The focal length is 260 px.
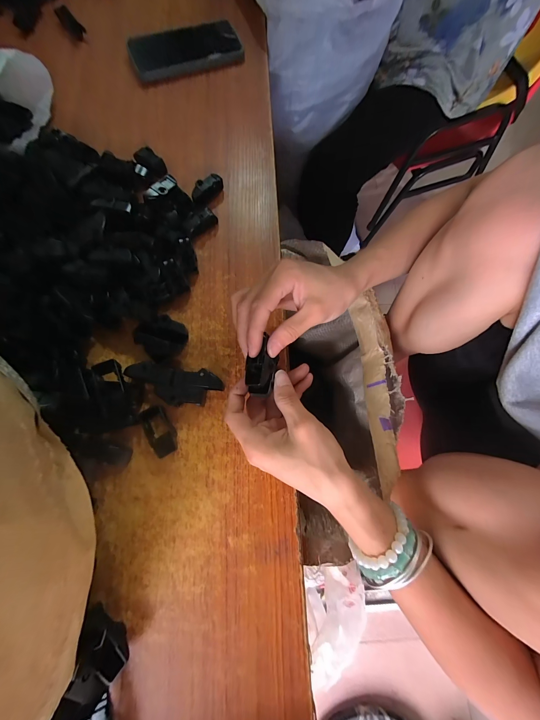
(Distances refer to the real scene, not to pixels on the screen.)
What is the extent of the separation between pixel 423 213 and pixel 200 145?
0.298 metres

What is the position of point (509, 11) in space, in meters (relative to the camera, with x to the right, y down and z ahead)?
(0.439, -0.639, 0.483)

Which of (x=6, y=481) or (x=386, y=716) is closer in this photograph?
(x=6, y=481)

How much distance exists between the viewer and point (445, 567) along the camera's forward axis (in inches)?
8.26

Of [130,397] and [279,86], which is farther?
[279,86]

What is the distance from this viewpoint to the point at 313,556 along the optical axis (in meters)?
0.280

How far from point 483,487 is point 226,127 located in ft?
1.638

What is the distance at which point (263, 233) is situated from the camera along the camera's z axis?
337mm

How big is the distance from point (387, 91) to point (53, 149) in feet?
2.020

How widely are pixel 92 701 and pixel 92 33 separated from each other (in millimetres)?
797

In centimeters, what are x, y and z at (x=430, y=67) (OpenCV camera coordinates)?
(32.4, -59.1, 53.4)

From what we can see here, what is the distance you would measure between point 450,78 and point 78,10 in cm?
67.2

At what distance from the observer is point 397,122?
0.546 meters

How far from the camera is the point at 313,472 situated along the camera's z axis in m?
0.191

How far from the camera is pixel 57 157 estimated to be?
12.40 inches

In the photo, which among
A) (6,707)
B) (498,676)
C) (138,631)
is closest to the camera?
(6,707)

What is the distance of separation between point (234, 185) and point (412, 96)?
0.483 m

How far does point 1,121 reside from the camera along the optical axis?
33.0cm

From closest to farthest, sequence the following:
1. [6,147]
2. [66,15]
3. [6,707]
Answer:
[6,707], [6,147], [66,15]

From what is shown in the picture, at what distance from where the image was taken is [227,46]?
39.4 centimetres

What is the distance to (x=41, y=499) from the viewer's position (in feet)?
0.506

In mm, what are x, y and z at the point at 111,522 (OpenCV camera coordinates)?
(-150, 154, 250)

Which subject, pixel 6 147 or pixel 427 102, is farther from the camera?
pixel 427 102
